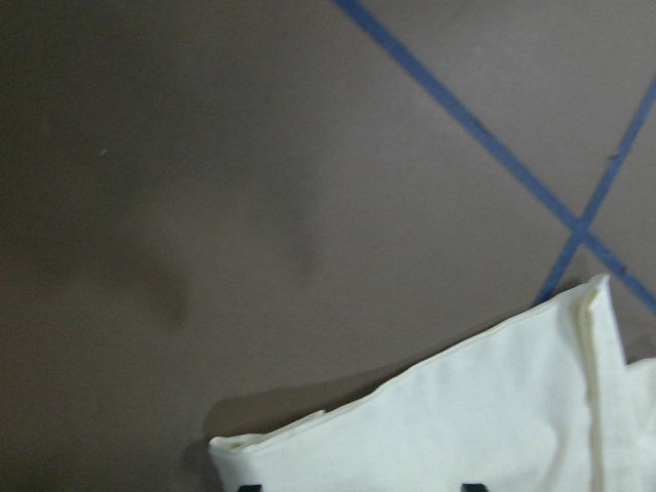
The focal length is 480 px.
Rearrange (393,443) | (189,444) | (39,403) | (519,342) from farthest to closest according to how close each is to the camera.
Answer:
1. (519,342)
2. (393,443)
3. (189,444)
4. (39,403)

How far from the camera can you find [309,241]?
21.7 cm

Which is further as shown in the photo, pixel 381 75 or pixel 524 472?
pixel 524 472

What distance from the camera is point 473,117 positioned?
241mm

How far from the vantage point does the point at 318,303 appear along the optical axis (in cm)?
22.2

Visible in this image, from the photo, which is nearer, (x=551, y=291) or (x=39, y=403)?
(x=39, y=403)

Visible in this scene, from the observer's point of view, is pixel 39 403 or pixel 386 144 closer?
pixel 39 403

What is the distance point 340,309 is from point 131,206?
0.10m

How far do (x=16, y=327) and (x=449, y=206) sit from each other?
19.6cm

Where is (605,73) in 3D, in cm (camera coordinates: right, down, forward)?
(15.8, -10.1, 27.2)

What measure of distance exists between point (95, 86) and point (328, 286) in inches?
4.98

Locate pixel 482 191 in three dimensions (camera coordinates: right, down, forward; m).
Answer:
(0.079, -0.030, 0.245)

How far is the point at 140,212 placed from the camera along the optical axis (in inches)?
7.62

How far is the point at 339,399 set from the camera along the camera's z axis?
229mm

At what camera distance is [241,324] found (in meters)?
0.21

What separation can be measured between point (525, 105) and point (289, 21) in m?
0.13

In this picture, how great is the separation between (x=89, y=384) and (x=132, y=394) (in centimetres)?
1.7

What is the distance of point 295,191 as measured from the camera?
0.21 metres

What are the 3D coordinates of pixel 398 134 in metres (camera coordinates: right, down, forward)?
(0.033, -0.054, 0.227)

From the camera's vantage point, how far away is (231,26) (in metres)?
0.20

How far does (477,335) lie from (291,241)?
0.11 meters

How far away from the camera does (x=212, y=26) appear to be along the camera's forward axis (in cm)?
19.8

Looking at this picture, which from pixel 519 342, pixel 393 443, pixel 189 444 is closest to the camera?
pixel 189 444
